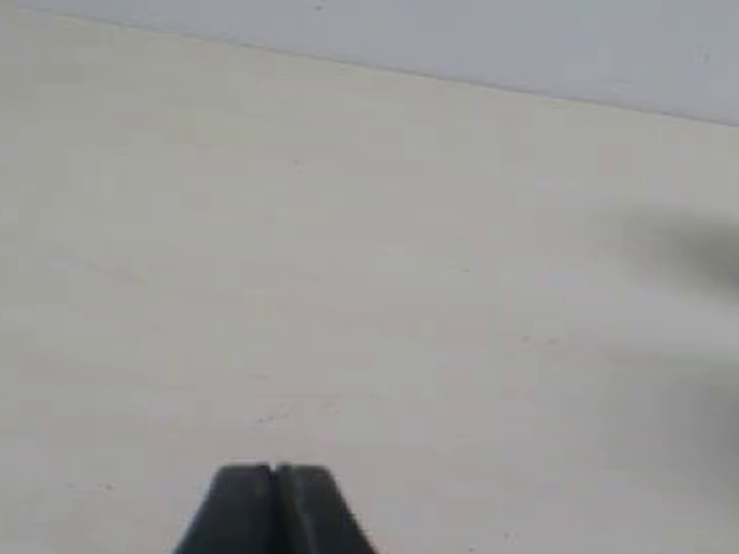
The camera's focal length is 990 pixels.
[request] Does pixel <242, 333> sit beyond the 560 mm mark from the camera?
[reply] no
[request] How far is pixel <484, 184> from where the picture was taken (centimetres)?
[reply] 54.8 cm, roughly.
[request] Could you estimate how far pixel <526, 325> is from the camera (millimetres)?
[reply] Approximately 451 mm.
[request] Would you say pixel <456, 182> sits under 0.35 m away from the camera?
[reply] no
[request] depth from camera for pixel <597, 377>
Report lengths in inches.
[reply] It's about 16.9 in away.
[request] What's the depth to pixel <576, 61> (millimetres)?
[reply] It's about 639 mm away.
